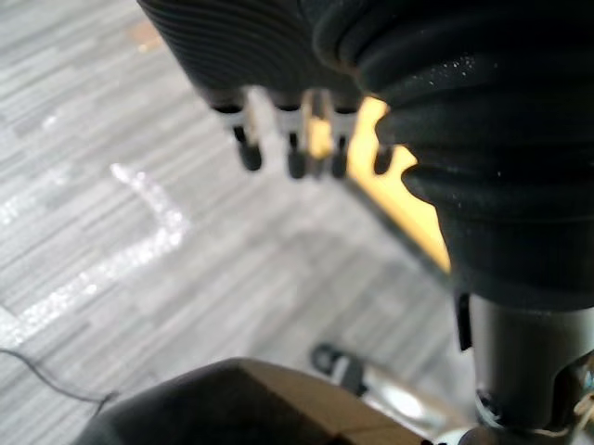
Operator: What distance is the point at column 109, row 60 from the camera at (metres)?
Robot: Close to 0.761 m.
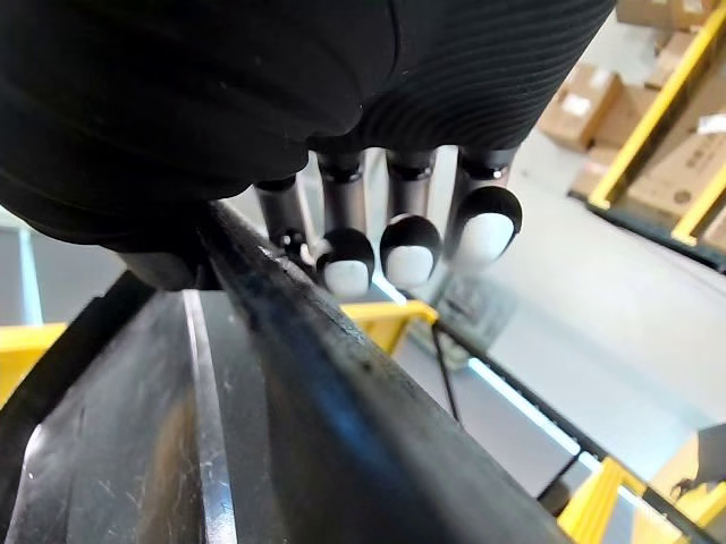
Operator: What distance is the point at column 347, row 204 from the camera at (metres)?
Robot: Close to 0.128 m.
